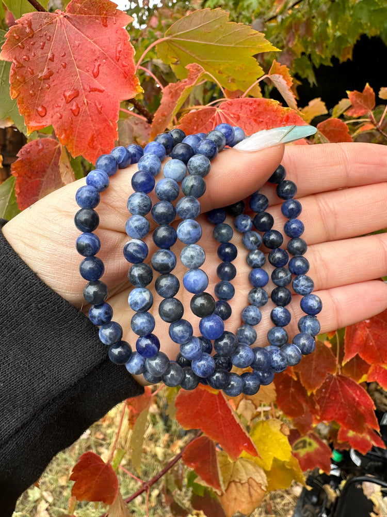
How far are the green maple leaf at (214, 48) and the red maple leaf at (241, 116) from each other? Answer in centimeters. Roughly 3.3 cm.
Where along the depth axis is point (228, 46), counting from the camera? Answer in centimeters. Estimated at 23.0 cm.
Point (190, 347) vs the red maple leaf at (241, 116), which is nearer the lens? Should be point (190, 347).
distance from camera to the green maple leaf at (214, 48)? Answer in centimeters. I'd say 23.2 cm.
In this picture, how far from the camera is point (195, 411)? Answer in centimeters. Maybe 24.9 cm.
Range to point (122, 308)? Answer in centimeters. Close to 23.6 cm.
